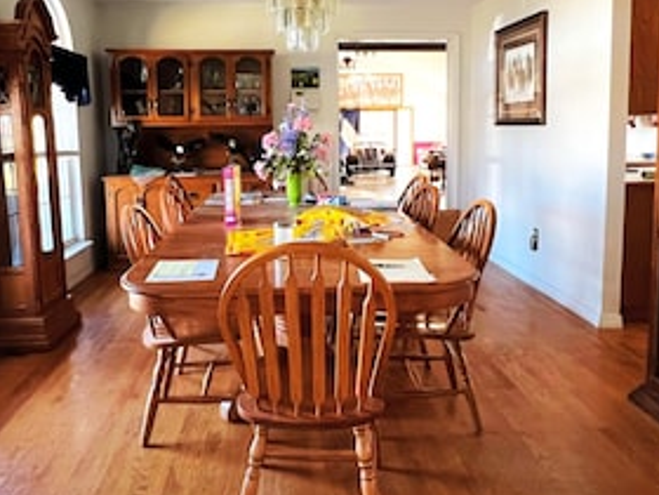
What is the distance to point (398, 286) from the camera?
189 cm

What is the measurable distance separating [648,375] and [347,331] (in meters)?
1.72

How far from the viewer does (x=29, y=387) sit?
3.03m

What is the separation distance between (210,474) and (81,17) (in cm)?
427

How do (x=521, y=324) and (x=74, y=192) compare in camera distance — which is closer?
(x=521, y=324)

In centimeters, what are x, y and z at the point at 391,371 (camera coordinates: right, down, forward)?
(31, 60, 320)

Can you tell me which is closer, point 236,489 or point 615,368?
point 236,489

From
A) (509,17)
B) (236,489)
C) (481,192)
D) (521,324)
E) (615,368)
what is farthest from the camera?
(481,192)

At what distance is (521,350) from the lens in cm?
345

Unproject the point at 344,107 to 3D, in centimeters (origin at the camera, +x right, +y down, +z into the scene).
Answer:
(29, -260, 1150)

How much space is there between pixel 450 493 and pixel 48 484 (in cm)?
135

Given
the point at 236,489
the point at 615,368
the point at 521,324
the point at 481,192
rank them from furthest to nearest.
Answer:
1. the point at 481,192
2. the point at 521,324
3. the point at 615,368
4. the point at 236,489

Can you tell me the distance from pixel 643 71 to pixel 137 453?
3.31 meters

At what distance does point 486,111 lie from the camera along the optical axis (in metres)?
5.74

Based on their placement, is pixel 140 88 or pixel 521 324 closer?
pixel 521 324

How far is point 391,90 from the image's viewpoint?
11.3m

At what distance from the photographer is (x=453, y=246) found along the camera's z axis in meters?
2.74

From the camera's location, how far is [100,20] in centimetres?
563

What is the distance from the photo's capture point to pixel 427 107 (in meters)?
11.4

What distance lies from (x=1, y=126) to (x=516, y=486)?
2.97m

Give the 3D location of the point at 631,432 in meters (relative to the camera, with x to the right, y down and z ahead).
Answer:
(1.18, 0.71, 2.54)

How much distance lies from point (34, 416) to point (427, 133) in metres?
9.75

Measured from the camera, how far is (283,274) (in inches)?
78.7
